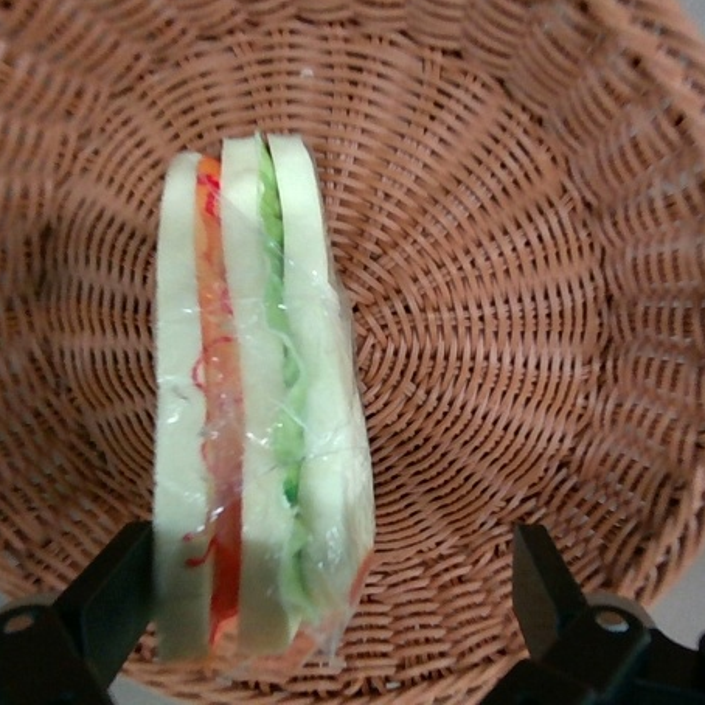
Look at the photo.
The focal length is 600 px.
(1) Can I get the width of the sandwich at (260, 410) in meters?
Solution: 0.052 m or so.
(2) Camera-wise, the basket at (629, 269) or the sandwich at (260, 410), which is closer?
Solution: It's the sandwich.
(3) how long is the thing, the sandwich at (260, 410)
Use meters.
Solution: around 0.143 m
